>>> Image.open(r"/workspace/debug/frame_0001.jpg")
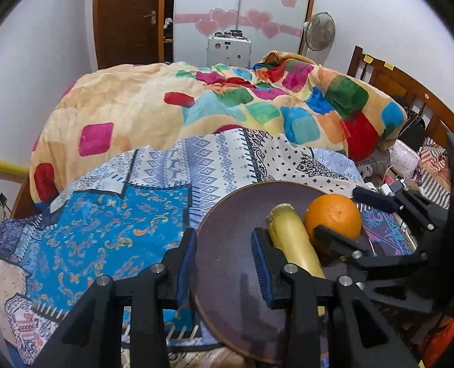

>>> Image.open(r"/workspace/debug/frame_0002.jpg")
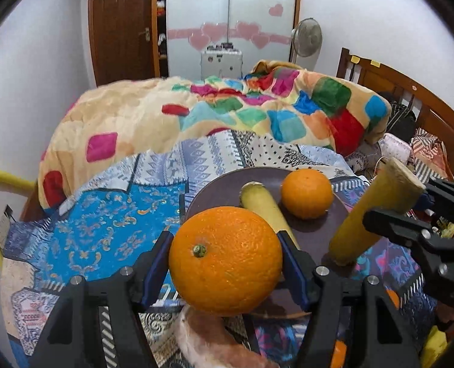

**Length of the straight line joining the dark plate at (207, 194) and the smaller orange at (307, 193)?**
115 mm.

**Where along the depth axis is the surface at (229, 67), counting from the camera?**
1369 mm.

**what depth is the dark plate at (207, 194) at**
221 mm.

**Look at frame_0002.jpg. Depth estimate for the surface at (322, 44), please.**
1259 mm.

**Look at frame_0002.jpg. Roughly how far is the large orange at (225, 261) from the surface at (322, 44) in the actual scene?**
2057 mm.

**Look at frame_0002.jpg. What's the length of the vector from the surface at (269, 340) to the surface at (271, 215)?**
121 mm.

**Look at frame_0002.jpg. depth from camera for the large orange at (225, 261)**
82 mm.

